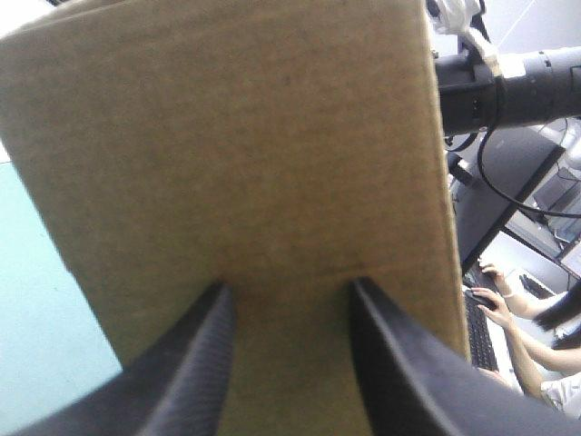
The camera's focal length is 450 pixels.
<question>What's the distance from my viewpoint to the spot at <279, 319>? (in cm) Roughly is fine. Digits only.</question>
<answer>12</answer>
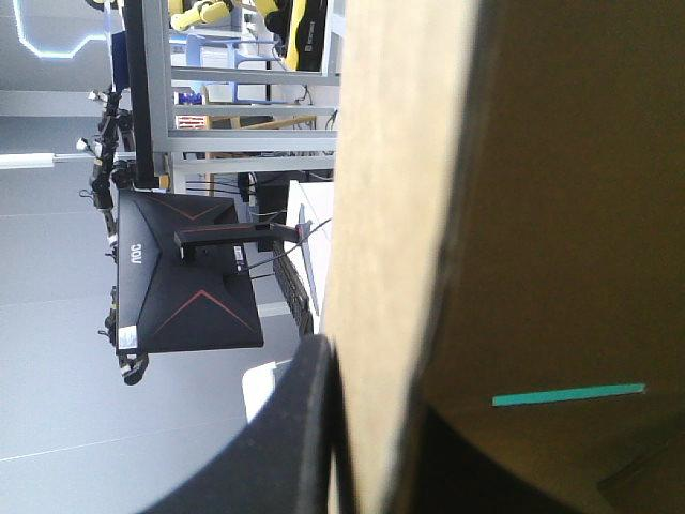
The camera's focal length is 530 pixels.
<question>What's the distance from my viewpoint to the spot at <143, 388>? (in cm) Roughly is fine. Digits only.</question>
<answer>299</answer>
